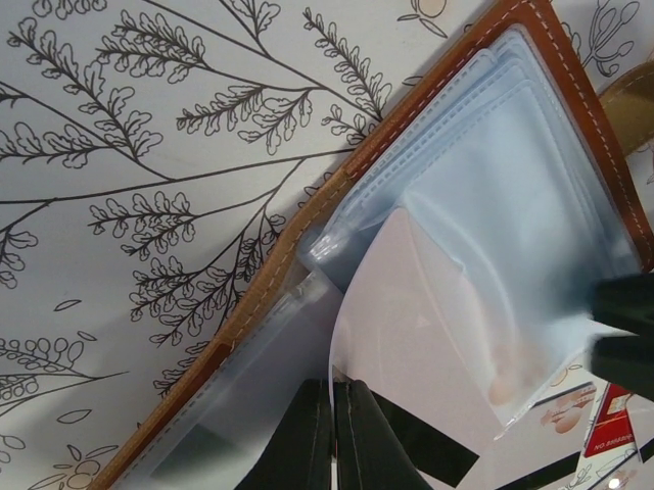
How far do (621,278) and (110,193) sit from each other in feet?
0.426

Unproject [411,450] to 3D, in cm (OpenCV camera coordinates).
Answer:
(2.4, 5.9, 12.6)

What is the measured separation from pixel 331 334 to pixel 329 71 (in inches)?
2.35

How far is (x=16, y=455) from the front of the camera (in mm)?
94

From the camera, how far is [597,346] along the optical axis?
0.382 feet

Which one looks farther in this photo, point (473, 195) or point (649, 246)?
point (649, 246)

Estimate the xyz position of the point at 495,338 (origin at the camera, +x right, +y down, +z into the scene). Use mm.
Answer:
(49, 27, 128)

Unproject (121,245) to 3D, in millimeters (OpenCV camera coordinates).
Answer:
(-40, 0, 86)

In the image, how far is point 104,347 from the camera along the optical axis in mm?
92

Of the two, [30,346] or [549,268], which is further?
[549,268]

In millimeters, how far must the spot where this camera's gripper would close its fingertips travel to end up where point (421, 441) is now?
46

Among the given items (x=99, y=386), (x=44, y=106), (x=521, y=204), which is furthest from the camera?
(x=521, y=204)

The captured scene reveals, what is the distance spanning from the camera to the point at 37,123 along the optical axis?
0.074 m

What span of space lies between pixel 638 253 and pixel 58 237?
0.519 feet

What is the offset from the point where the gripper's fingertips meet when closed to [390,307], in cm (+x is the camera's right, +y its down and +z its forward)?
(1.4, -1.9, 1.5)

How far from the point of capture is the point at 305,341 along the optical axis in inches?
4.20

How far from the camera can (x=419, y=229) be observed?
4.18 inches

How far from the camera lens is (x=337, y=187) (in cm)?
9.7

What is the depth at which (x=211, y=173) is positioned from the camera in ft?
0.286

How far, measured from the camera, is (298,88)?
0.087m

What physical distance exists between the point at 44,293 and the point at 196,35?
2.21 inches

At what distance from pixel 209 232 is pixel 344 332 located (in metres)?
0.040

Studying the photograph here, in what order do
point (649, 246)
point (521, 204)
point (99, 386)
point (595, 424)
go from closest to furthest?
point (99, 386) < point (521, 204) < point (649, 246) < point (595, 424)

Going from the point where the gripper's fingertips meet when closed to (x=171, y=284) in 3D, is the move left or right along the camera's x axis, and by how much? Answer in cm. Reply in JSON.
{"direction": "left", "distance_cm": 3.4}

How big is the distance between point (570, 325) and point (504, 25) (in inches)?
3.61

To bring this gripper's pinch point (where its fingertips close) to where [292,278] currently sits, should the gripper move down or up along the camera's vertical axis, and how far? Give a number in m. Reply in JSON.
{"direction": "up", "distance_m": 0.027}

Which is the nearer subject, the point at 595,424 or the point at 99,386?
the point at 99,386
